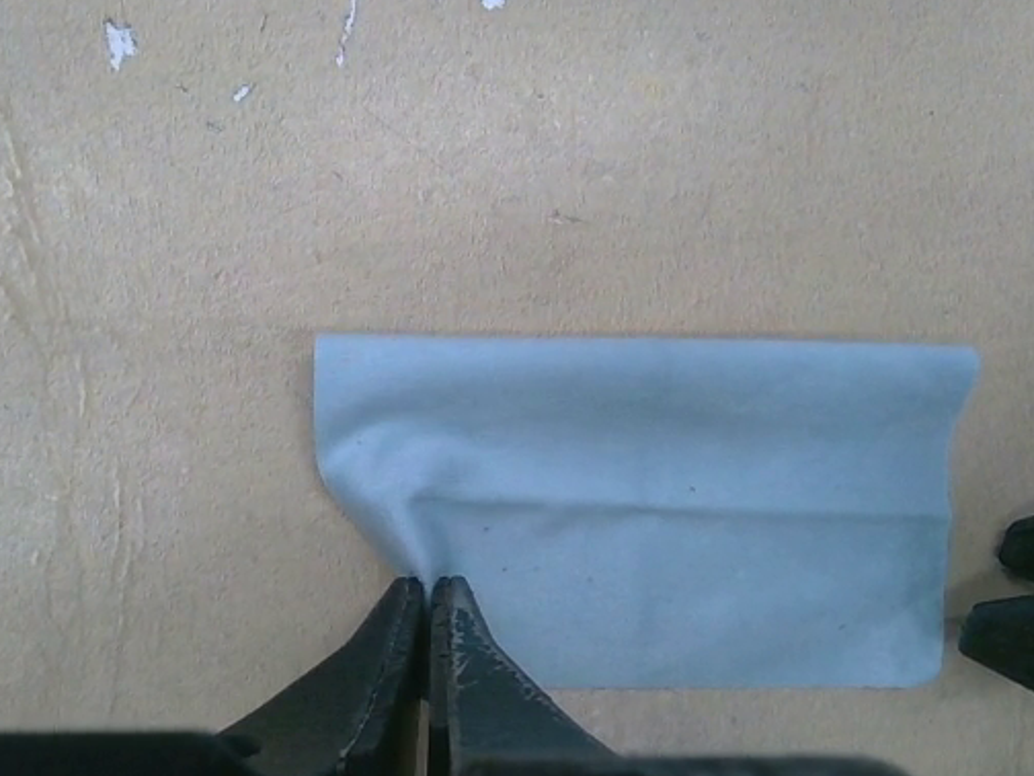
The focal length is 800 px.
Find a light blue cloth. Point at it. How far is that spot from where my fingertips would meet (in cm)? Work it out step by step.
Where the fingertips would meet: at (429, 595), depth ≈ 14.8 cm
Light blue cloth: at (665, 514), depth ≈ 16.4 cm
Ahead = object depth - fingertip depth = 16.4 - 14.8 = 1.6 cm
Right of the fingertips ≈ 4.7 cm
Down from the fingertips ≈ -1.4 cm
Straight-line distance = √(ahead² + right² + down²) = √(1.6² + 4.7² + (-1.4)²) = 5.2 cm
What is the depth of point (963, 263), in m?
0.176
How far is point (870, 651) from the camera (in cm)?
16.9
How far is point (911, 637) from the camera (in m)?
0.171
